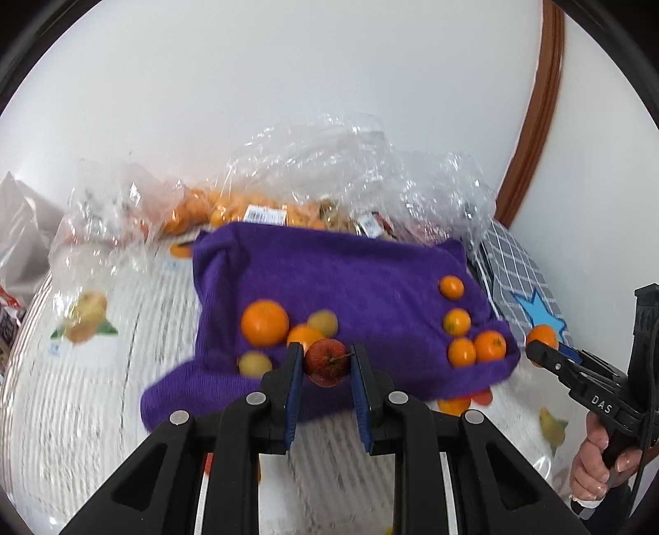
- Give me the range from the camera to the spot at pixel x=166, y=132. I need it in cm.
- 29.0 cm
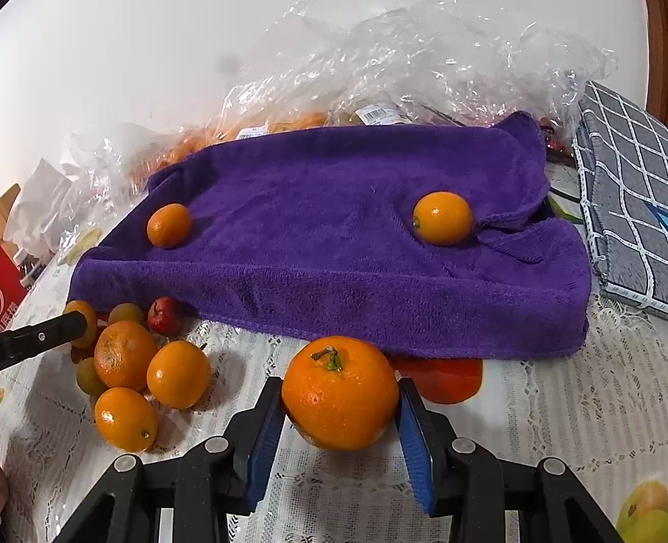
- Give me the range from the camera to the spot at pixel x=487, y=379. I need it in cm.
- 12.0 cm
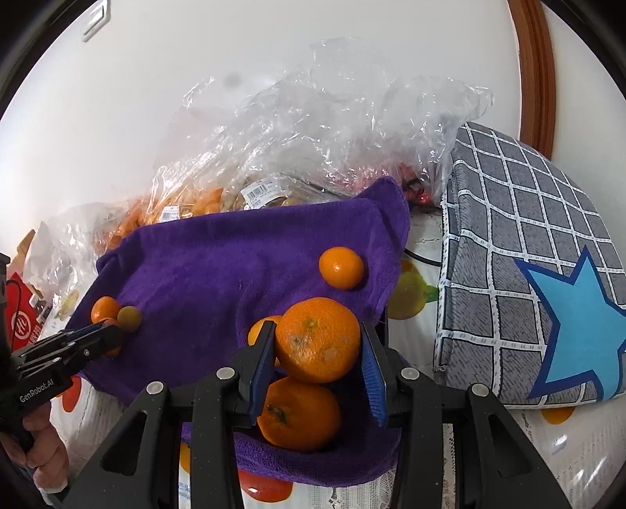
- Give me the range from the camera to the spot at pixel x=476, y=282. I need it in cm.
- 14.9 cm
